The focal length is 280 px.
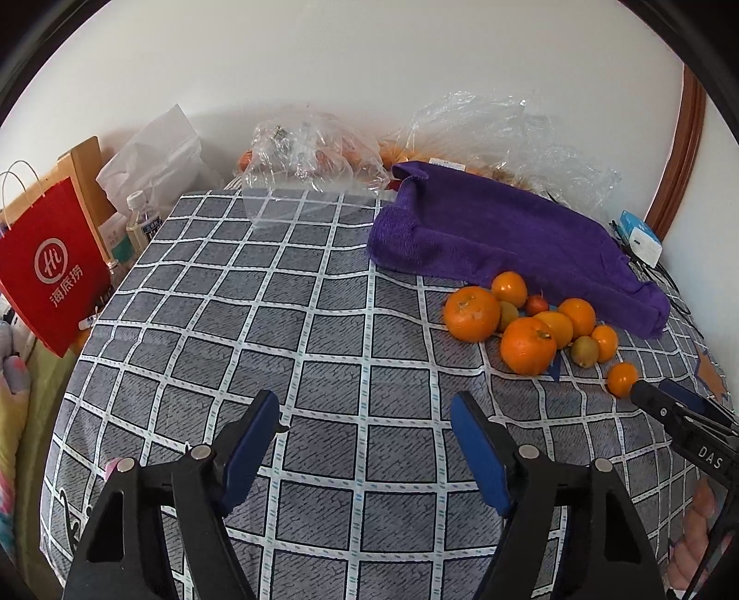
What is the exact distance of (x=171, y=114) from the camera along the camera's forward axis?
0.921 ft

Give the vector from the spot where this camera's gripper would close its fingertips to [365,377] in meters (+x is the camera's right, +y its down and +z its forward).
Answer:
(0.001, 0.000, 0.039)

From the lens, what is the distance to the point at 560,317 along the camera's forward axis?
0.610 feet

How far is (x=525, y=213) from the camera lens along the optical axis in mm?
349

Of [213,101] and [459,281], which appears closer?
[459,281]

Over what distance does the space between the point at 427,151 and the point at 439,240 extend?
269mm

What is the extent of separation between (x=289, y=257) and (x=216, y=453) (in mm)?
197

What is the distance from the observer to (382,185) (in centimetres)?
28.7

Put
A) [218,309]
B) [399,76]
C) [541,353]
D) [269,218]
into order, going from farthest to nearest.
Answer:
[399,76]
[269,218]
[218,309]
[541,353]

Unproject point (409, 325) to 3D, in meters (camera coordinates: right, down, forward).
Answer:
(0.031, 0.004, 0.196)

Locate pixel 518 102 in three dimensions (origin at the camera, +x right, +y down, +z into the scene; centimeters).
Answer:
(22.9, -32.5, 28.3)

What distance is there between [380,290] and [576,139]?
1.851ft

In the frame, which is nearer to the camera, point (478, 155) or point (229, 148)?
point (478, 155)

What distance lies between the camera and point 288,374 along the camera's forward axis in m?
0.167

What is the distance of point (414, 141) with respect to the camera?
15.09 inches

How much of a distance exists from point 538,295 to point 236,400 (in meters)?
0.258

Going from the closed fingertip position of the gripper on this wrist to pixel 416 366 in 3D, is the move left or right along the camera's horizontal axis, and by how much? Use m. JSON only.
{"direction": "right", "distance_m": 0.033}

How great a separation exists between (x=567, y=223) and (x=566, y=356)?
275mm

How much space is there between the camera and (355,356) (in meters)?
0.178

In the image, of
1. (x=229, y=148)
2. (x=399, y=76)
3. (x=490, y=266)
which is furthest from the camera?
(x=229, y=148)

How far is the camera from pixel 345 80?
361 mm

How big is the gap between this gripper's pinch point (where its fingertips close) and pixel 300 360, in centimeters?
6.1

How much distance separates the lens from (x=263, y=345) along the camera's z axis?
0.580 ft

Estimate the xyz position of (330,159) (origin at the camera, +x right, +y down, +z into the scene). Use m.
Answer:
(-0.043, -0.201, 0.314)

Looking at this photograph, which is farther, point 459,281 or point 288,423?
point 459,281

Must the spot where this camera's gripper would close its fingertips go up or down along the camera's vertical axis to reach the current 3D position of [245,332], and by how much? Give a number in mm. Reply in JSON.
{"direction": "up", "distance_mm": 26}

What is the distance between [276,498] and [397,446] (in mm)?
70
